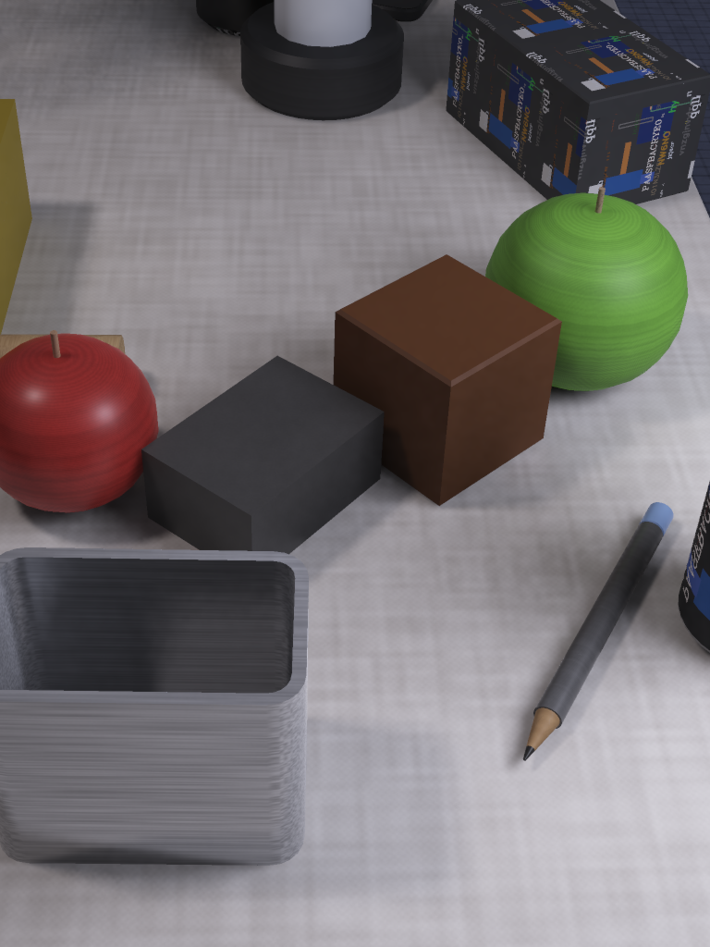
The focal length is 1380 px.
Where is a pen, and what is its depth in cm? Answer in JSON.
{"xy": [598, 626], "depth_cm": 46.4}
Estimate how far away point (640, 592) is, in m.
0.489
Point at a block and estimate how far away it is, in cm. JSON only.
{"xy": [263, 462], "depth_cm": 48.5}
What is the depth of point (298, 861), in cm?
40.4
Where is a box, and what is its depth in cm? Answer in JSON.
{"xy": [576, 97], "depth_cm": 64.0}
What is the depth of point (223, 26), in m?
0.811
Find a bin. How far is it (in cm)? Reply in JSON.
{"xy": [153, 744], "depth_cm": 36.4}
